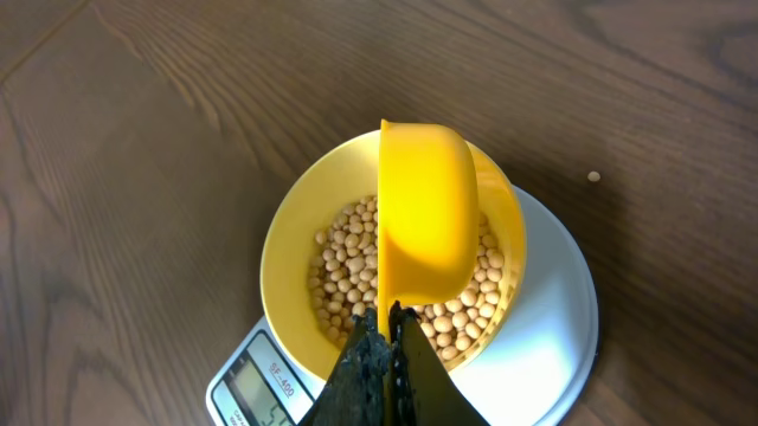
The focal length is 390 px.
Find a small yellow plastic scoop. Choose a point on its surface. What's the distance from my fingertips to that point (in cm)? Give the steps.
Where the fingertips would meet: at (374, 352), depth ≈ 9.5 cm
Small yellow plastic scoop: at (428, 231), depth ≈ 11.0 cm
Forward = object depth - fingertip depth = 11.0 - 9.5 = 1.5 cm
Right of the fingertips ≈ 1.5 cm
Down from the fingertips ≈ -2.9 cm
Total distance = √(forward² + right² + down²) = √(1.5² + 1.5² + (-2.9)²) = 3.6 cm
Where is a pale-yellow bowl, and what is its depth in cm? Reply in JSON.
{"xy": [338, 181], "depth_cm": 20.1}
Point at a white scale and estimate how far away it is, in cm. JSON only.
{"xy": [522, 380], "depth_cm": 16.3}
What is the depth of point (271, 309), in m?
0.17
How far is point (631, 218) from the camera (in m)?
0.21
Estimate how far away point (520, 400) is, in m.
0.16
